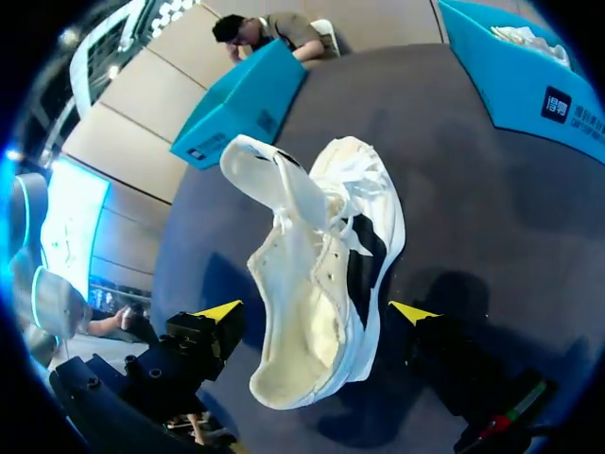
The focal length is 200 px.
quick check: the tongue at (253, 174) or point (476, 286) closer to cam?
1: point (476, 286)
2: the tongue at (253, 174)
2
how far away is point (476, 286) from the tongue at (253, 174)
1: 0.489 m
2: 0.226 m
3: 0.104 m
2
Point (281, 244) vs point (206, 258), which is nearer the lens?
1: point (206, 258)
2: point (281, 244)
2
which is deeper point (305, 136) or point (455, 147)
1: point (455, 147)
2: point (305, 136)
2
